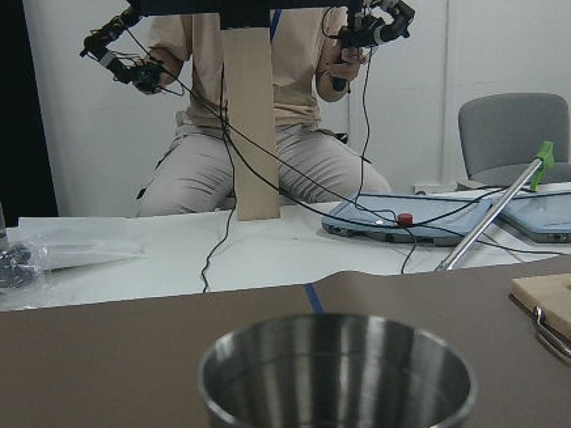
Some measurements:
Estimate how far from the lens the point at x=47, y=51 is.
236.2 cm.
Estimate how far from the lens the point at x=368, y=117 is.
265.9 cm.
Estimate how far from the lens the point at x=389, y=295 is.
67.8 cm.
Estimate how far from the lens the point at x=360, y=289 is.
69.2 cm.
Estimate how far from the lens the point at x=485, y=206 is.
122.0 cm.
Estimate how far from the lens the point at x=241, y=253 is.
112.9 cm.
